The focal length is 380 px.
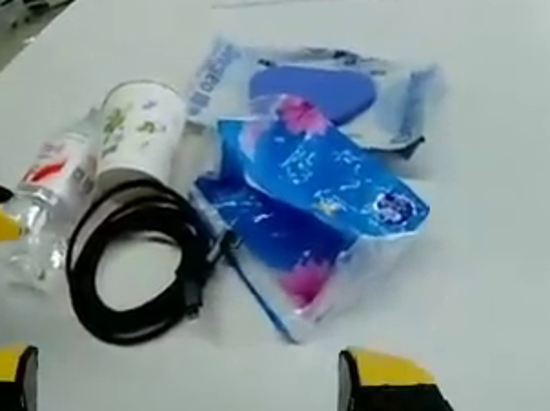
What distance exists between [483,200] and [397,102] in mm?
99

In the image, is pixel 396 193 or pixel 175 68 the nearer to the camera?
pixel 396 193

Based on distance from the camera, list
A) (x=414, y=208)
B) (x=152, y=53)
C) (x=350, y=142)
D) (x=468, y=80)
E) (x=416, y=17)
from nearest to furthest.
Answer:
(x=414, y=208) → (x=350, y=142) → (x=468, y=80) → (x=416, y=17) → (x=152, y=53)

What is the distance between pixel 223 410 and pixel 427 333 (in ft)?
0.38

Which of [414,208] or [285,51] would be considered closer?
[414,208]

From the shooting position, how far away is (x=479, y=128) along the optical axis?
0.853 ft

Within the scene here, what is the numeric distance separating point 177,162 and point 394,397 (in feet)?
0.84

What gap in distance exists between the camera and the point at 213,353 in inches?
8.04

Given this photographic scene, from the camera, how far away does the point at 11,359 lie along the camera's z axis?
7.9cm

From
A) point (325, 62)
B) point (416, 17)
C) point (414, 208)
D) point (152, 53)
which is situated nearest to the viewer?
point (414, 208)

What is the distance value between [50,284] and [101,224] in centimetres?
6.5

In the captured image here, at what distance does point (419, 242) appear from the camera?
0.22 meters

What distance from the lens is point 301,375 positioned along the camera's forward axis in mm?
189

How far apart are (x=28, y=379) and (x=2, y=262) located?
0.862 ft

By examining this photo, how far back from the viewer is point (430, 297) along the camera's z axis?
0.20 metres

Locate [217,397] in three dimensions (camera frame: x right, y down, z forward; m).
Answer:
(-0.026, 0.104, 0.188)

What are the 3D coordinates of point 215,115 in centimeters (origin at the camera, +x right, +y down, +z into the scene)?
(-4.9, -7.6, 31.6)

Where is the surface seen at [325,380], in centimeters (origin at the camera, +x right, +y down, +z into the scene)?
(3.0, 9.1, 18.5)

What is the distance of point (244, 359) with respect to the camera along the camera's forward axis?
7.87 inches

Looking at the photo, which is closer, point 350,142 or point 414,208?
point 414,208

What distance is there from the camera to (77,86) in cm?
43.6

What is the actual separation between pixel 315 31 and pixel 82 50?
1.216 feet

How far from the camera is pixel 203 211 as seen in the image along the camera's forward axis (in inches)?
9.92
